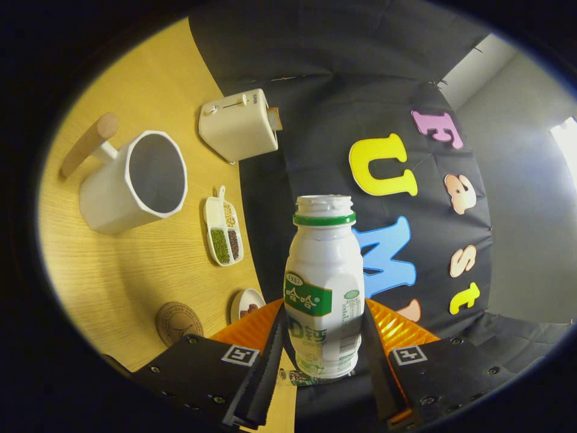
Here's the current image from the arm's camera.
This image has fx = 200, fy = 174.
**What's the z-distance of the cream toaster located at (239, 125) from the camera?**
469 mm

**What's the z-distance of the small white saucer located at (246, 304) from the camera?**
457 mm

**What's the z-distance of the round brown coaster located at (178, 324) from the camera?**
214 mm

